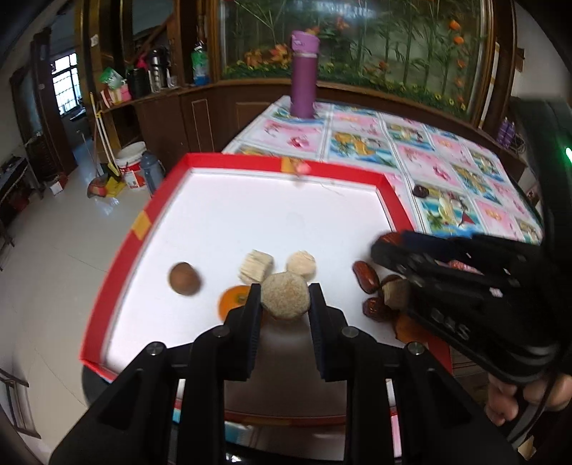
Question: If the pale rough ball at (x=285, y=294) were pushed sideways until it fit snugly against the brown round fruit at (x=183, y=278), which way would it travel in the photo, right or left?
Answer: Left.

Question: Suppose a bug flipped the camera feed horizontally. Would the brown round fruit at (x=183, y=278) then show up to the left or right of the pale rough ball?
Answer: Right.

